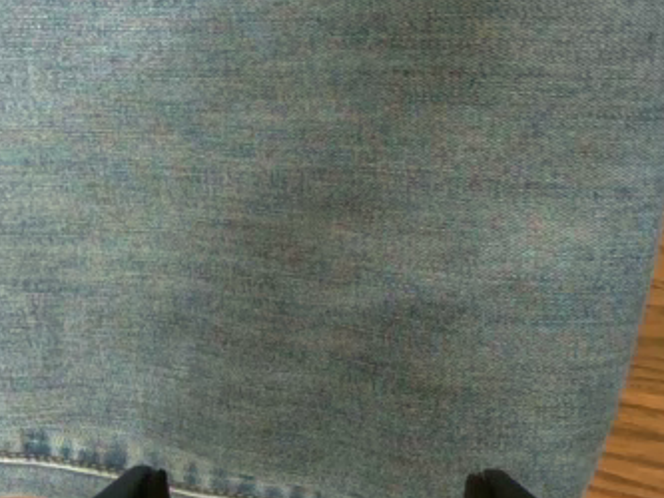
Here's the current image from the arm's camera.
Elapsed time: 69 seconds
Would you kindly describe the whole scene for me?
This is a close-up of faded blue denim fabric that fills most of the view, with a line of stitching near the lower left. A brown wood-grain surface shows at the right, and dark gripper tips poke in at the bottom.
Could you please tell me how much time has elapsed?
69 seconds
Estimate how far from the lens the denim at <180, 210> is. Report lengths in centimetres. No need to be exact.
18cm
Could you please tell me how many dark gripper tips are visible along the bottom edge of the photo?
There are two dark gripper tips visible along the bottom edge.
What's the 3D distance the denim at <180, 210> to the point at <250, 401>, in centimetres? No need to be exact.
6cm
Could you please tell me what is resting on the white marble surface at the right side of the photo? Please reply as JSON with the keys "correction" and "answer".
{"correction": "The surface at the right is brown with a wood grain, not white marble.", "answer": "Blue denim fabric is resting on it."}
